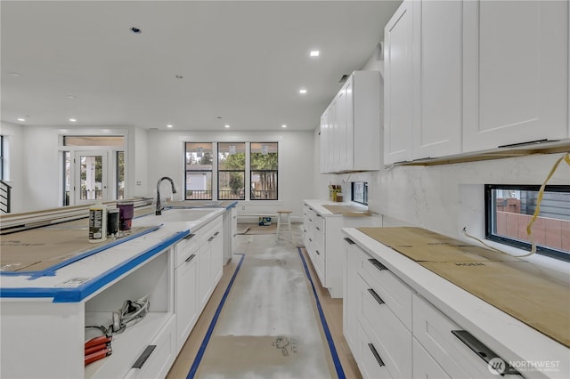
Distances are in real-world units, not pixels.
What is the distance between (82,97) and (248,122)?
346 cm

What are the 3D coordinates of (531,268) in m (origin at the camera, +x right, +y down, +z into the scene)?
(1.01, 0.32, 1.02)

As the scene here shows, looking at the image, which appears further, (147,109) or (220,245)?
(147,109)

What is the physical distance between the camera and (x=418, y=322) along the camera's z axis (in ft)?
2.94

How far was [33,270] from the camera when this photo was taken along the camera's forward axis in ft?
3.05

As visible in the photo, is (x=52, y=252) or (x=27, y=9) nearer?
(x=52, y=252)

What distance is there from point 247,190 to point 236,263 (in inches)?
164

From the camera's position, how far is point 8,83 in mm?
4016

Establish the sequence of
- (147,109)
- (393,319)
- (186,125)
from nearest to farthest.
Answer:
(393,319) < (147,109) < (186,125)

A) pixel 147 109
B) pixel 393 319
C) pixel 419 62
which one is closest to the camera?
pixel 393 319

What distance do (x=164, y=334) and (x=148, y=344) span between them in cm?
15

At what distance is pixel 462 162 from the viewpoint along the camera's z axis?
4.91 feet

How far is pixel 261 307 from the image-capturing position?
8.16 feet

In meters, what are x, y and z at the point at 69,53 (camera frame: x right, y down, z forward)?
(-2.68, -1.69, 3.11)

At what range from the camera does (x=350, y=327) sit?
1.68 metres

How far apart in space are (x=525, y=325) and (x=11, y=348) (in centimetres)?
152

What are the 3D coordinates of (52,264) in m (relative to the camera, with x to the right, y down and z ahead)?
(-0.91, 0.30, 0.98)

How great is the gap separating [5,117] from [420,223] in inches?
364

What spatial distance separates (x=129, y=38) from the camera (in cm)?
275

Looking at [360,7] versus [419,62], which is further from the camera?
[360,7]

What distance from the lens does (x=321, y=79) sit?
385 cm

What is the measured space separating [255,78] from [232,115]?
228 cm

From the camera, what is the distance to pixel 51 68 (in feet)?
11.6
